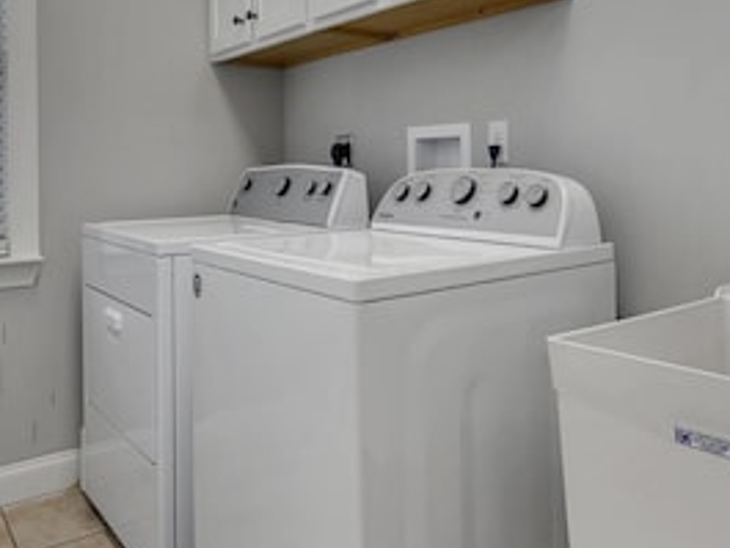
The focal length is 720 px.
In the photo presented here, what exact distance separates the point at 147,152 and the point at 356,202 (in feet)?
3.17

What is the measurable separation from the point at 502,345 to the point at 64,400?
1845mm

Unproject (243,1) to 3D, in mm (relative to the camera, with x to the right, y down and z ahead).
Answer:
(-421, -964, 2431)

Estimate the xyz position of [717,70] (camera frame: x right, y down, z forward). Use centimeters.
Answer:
(73, -42, 138)

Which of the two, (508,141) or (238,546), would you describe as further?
(508,141)

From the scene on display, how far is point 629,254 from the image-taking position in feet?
5.30

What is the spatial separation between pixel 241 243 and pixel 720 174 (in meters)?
1.05

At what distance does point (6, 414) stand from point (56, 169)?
82cm

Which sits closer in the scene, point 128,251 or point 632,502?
point 632,502

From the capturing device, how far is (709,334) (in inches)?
51.8

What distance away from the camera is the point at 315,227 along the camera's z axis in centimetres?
216

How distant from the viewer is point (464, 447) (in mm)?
1327

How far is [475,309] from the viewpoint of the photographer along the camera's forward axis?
1.31 m

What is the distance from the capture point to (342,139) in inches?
99.6

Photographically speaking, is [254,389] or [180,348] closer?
[254,389]

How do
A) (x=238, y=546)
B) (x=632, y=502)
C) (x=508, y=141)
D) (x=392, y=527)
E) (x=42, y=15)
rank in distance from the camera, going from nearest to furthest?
(x=632, y=502), (x=392, y=527), (x=238, y=546), (x=508, y=141), (x=42, y=15)

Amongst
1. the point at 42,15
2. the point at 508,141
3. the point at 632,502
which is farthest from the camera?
the point at 42,15

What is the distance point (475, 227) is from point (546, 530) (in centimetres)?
65

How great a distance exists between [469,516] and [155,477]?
94 centimetres

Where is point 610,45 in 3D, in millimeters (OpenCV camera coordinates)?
(576, -536, 1575)

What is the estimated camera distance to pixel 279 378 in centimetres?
136

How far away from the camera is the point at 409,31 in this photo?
213 cm

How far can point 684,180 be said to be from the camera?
1478 mm
